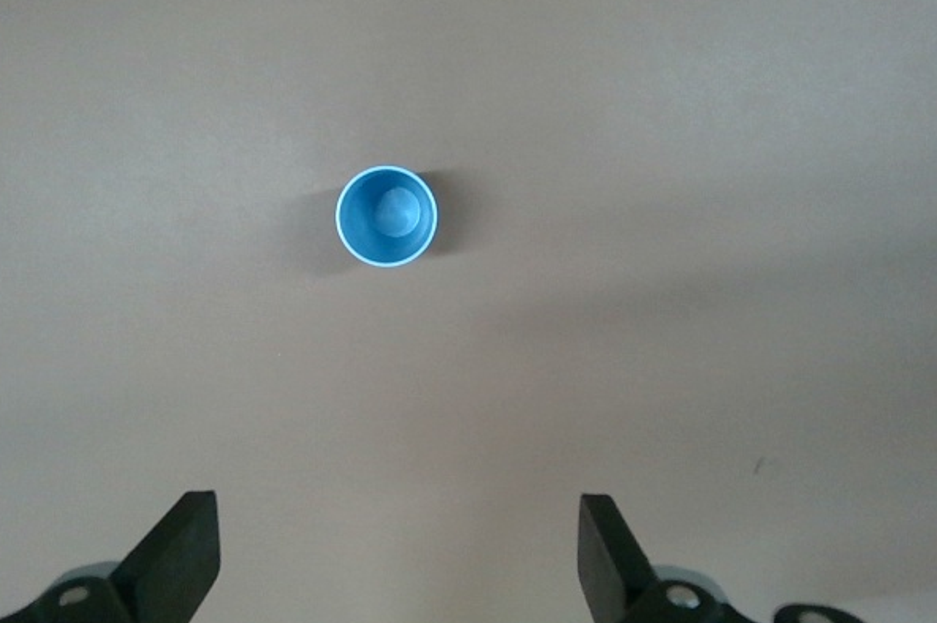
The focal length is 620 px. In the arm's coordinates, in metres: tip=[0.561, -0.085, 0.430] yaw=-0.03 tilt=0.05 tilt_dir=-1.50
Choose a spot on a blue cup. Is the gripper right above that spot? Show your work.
Blue cup: at (388, 214)
Going straight down, the gripper lands at: (424, 302)
Gap right in the image: about -0.032 m
Gap up in the image: about 0.084 m
Image right, in the arm's axes = (cos(yaw), sin(yaw)) = (cos(-0.03), sin(-0.03)) = (1.000, -0.030)
Image up, in the arm's axes = (-sin(yaw), cos(yaw)) = (0.030, 1.000)
Move = gap right * image right + gap up * image up = -0.032 * (1.000, -0.030) + 0.084 * (0.030, 1.000) = (-0.029, 0.085) m
Goal = tip + move = (0.561, -0.085) + (-0.029, 0.085) = (0.532, 0.000) m
Length of the move = sqrt((-0.029)^2 + 0.085^2) = 0.090 m
Lined up (within 0.02 m)? 0.090 >= 0.02, so no
